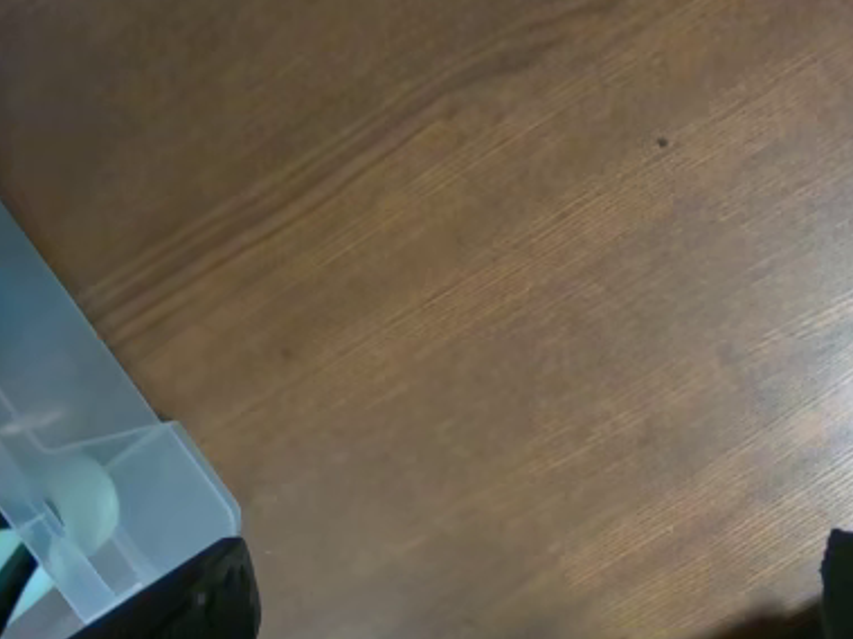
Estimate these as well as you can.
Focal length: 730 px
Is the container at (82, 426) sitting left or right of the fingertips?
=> Left
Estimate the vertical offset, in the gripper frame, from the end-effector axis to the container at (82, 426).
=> 6.1 inches down
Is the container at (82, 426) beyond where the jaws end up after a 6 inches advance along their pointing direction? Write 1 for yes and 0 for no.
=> 1
